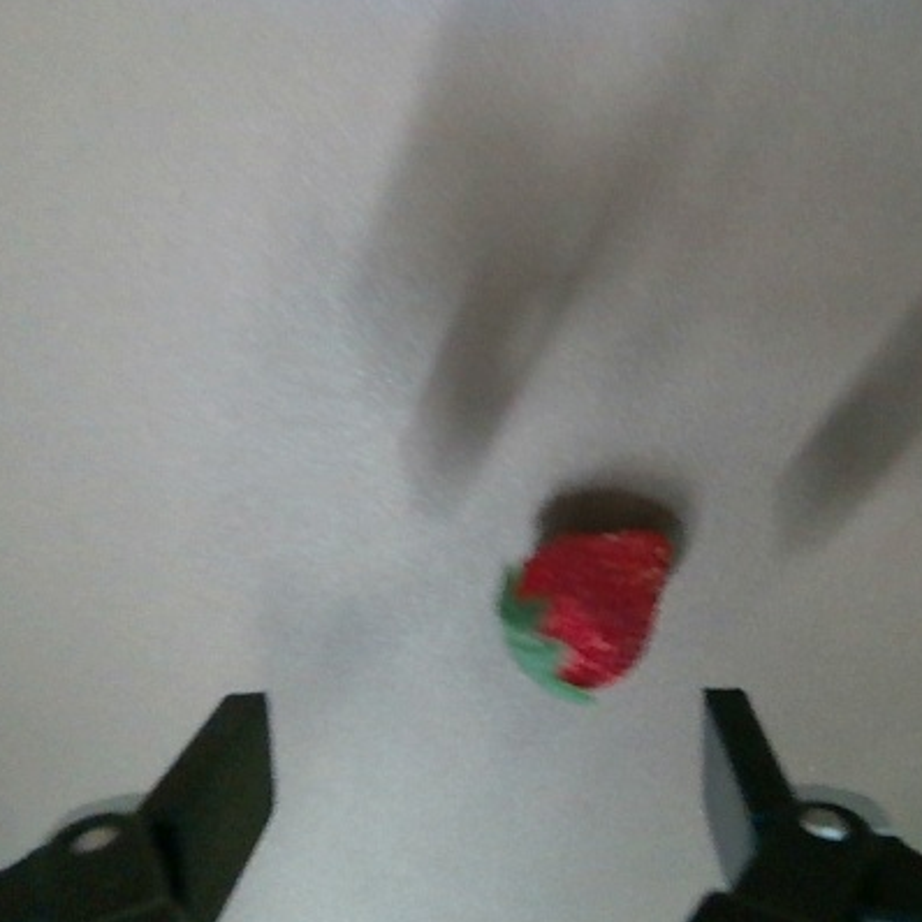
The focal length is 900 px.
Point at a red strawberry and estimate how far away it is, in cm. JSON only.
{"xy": [577, 608], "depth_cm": 16.7}
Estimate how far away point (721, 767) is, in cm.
13.4
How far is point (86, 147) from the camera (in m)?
0.16
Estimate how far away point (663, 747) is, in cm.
21.1
